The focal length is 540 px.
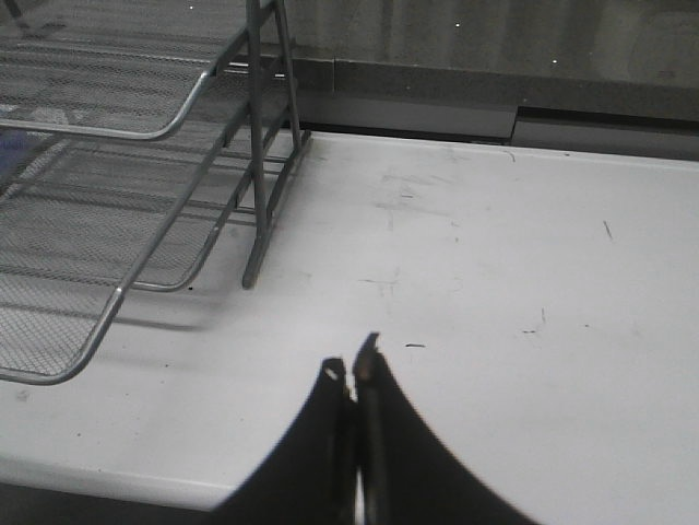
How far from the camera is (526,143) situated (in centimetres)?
68.0

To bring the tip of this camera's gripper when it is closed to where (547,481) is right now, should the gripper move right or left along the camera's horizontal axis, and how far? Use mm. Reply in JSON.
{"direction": "right", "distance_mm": 126}

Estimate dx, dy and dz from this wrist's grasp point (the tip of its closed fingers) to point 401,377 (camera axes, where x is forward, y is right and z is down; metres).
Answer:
(0.289, 0.039, 0.064)

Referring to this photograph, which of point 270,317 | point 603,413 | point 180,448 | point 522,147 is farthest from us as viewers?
point 522,147

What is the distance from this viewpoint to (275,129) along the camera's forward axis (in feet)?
1.863

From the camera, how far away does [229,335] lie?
0.432m

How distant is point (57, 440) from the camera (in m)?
0.359

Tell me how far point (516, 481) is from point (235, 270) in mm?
286

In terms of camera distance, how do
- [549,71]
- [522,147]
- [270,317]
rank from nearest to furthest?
1. [270,317]
2. [549,71]
3. [522,147]

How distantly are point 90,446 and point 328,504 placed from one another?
34.9 centimetres

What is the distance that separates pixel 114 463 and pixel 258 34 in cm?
33.2

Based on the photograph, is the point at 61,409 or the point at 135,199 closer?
the point at 61,409

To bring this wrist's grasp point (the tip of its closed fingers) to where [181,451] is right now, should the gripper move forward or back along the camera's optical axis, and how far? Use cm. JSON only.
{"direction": "forward", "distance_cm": 23.9}

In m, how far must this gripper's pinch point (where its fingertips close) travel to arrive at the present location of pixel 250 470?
0.264

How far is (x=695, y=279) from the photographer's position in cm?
49.9

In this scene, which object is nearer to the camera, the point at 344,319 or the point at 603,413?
the point at 603,413

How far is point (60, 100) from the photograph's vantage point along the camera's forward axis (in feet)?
1.298

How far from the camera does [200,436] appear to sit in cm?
36.4

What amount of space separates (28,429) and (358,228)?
32.3 cm

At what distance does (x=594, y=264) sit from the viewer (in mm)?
512

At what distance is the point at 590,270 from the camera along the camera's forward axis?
0.505 metres

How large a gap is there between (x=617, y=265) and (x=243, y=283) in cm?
34.9

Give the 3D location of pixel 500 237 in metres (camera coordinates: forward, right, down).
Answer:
(0.539, 0.155, -0.012)

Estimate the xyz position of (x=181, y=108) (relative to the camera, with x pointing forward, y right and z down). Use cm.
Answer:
(35.9, -10.9, -9.4)

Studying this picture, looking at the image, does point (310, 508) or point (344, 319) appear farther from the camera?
point (344, 319)

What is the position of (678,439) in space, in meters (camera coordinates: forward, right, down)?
(0.371, 0.228, 0.129)

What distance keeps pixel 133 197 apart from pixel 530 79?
455 millimetres
